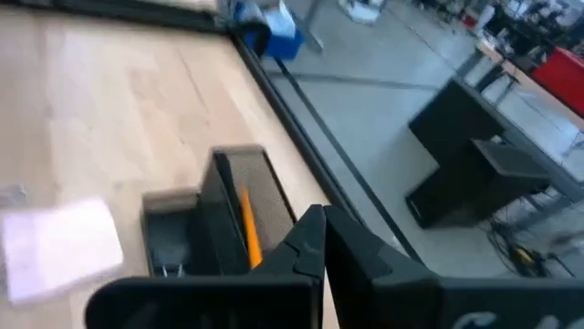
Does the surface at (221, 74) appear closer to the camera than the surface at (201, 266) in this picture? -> no
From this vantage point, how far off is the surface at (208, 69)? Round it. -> ~19 inches
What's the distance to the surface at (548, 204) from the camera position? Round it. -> ~73 inches
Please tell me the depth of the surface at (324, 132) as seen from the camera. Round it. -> ~78 inches
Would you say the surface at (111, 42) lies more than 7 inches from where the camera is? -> yes
